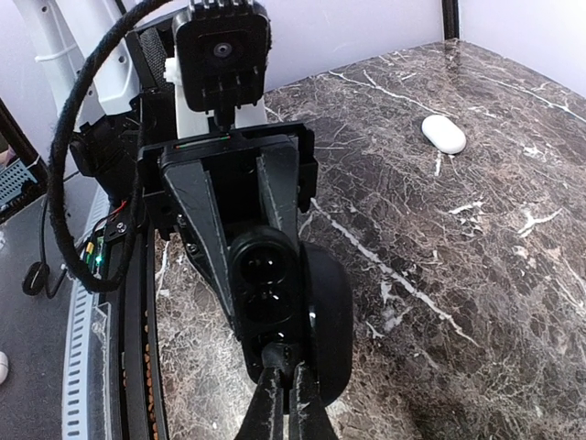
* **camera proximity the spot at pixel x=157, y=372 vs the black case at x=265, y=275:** The black case at x=265, y=275
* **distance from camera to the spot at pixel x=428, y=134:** 339 millimetres
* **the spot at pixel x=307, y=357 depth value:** 99 millimetres
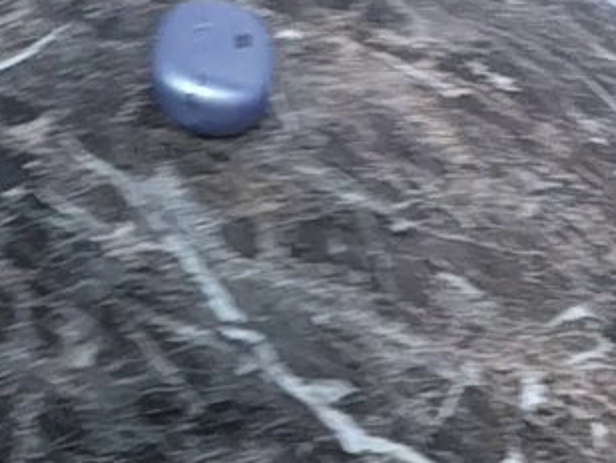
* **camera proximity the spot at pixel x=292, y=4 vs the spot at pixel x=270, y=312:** The spot at pixel x=270, y=312
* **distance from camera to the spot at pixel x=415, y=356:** 221 millimetres
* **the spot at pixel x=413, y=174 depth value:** 269 millimetres
